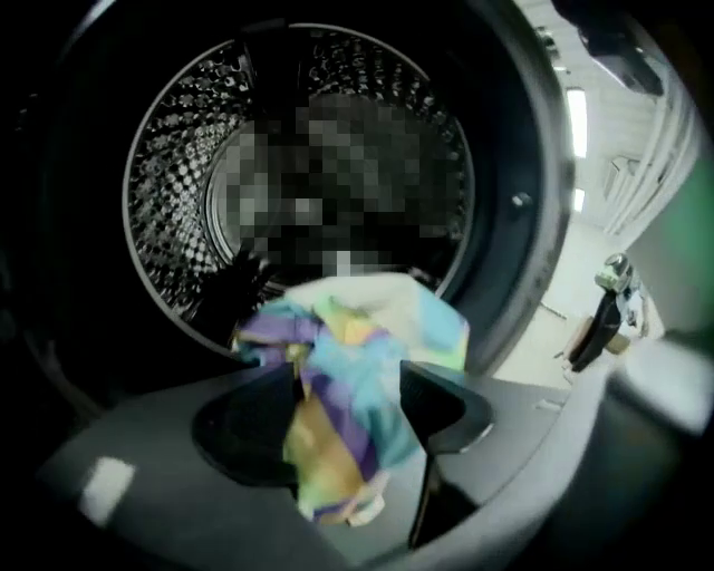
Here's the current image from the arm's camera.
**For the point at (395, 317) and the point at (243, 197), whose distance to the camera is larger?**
the point at (243, 197)

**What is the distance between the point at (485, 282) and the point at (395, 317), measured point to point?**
about 0.119 m

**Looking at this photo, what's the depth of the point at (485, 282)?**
about 0.152 m

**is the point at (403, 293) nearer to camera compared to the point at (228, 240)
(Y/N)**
Y

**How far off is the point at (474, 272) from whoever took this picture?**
about 0.167 m

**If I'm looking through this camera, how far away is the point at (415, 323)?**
about 0.113 m

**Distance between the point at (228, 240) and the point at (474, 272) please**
about 0.543 m

